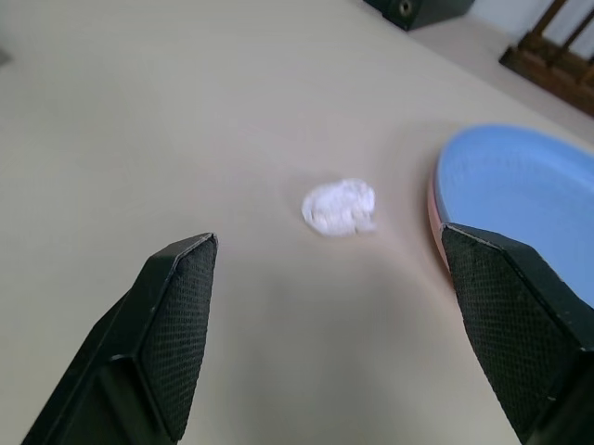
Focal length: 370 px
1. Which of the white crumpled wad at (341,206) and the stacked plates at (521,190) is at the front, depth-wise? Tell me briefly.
It looks like the white crumpled wad is nearer.
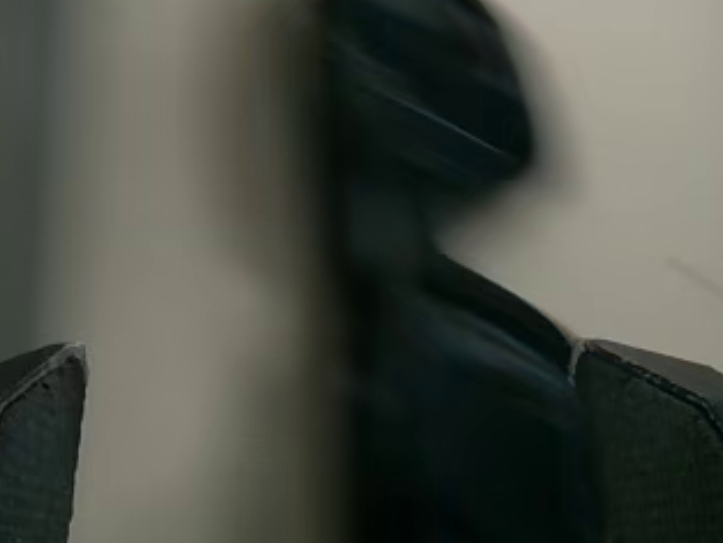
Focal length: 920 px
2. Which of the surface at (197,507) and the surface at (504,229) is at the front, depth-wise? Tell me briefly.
It looks like the surface at (197,507) is nearer.
